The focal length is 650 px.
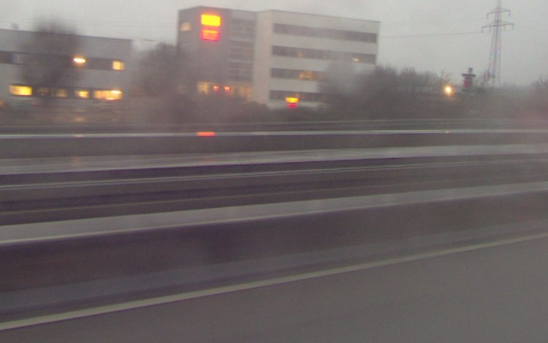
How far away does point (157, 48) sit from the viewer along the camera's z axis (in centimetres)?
5081

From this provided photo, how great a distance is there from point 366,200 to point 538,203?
11.0 ft

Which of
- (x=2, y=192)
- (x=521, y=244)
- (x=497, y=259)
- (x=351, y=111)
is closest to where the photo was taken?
(x=2, y=192)

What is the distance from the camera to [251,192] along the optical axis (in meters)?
7.23

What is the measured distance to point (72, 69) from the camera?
4350 cm

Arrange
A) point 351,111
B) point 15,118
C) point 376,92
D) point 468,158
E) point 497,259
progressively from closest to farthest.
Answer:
1. point 497,259
2. point 468,158
3. point 15,118
4. point 351,111
5. point 376,92

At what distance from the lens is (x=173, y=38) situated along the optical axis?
52.6 meters

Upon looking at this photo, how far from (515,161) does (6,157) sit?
7.69 meters

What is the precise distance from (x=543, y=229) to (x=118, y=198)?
212 inches

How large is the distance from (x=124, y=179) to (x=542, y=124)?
8.08 meters

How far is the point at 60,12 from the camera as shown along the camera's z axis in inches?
1685

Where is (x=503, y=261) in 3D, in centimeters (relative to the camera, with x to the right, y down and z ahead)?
(220, 82, 714)

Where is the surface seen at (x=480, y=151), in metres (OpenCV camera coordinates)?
(3.10, -0.33, 10.93)

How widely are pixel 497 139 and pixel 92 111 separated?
18.2 meters

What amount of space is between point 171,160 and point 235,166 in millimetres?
1050

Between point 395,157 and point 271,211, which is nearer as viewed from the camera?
point 271,211

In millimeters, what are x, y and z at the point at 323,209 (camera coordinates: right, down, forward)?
(564, 428, 8325)

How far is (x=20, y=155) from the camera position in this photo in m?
5.62

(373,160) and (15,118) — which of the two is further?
(15,118)

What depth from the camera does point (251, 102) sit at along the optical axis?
3146 cm

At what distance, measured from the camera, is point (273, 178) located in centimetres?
743

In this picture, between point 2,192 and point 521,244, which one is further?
point 521,244

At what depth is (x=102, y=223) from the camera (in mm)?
7371
